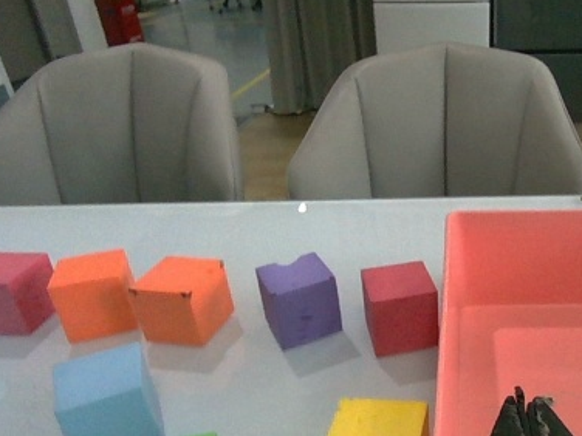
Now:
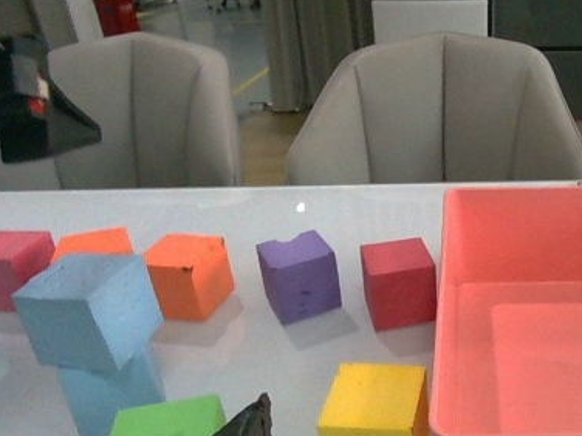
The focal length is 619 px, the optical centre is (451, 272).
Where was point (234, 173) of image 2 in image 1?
[234, 186]
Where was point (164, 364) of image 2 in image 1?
[163, 392]
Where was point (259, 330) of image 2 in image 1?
[259, 355]
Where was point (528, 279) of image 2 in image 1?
[531, 301]
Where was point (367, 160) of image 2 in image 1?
[368, 173]
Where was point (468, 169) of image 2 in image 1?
[470, 181]
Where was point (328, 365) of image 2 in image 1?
[329, 394]
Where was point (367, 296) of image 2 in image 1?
[368, 322]
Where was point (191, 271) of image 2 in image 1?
[189, 296]
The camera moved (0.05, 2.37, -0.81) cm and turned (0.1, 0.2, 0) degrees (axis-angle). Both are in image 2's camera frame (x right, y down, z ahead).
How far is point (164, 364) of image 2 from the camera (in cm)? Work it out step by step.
Match in image 1: (163, 392)
Lens distortion: small
Corrected for the turn = (163, 392) rotated by (-0.1, -0.2, 0) degrees = (160, 393)
Shift in y = 393 - 364 = 29 px
Pixels from centre = 393 - 272 = 121 px
Depth = (focal length * move down - pixels from centre * move ahead) / shift = (619 * 2.37 - 121 * (-0.81)) / 29 = (1467.03 - (-98.01)) / 29 = 1565.04 / 29 = 54.0 cm
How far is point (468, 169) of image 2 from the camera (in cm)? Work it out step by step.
Match in image 1: (470, 181)
Lens distortion: small
Corrected for the turn = (470, 181) rotated by (-0.1, -0.2, 0) degrees = (468, 182)
Shift in y = 182 - 169 = 13 px
Pixels from centre = 182 - 272 = -90 px
Depth = (focal length * move down - pixels from centre * move ahead) / shift = (619 * 2.37 - (-90) * (-0.81)) / 13 = (1467.03 - 72.9) / 13 = 1394.13 / 13 = 107.2 cm
